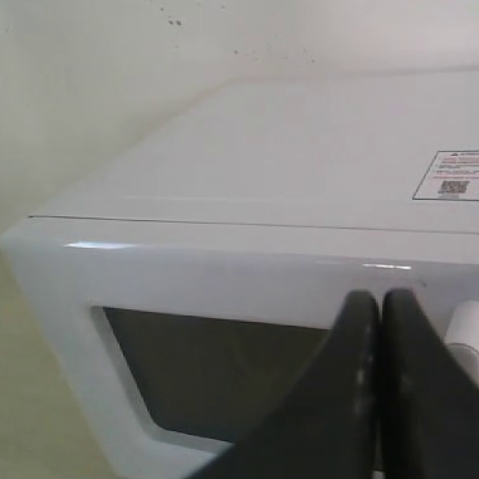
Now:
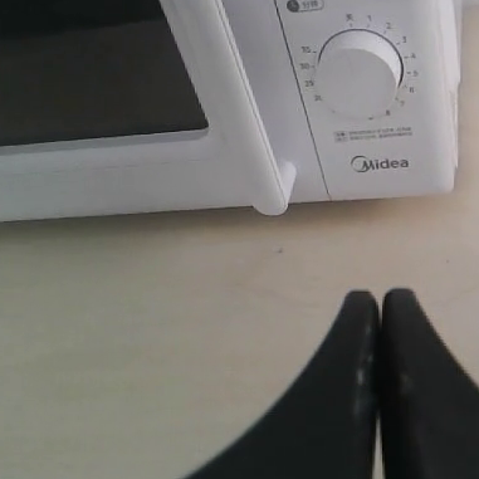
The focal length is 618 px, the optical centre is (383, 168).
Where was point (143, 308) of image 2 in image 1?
out of view
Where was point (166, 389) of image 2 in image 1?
out of view
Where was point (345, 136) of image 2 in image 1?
out of view
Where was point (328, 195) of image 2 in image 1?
out of view
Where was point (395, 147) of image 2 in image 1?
out of view
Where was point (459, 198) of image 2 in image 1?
out of view
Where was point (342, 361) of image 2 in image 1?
on the gripper
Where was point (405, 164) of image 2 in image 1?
out of view
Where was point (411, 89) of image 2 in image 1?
out of view
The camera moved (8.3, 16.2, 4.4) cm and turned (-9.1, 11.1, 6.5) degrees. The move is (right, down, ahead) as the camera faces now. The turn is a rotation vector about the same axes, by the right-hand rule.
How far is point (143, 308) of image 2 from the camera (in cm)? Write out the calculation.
Same point in image 1: out of view, so can't triangulate
Depth ≈ 37.9 cm
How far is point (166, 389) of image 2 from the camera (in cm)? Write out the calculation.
Same point in image 1: out of view, so can't triangulate
Depth ≈ 32.8 cm
